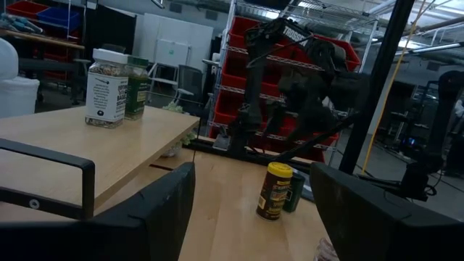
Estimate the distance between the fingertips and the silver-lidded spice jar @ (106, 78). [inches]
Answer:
My estimate: 11.5 in.
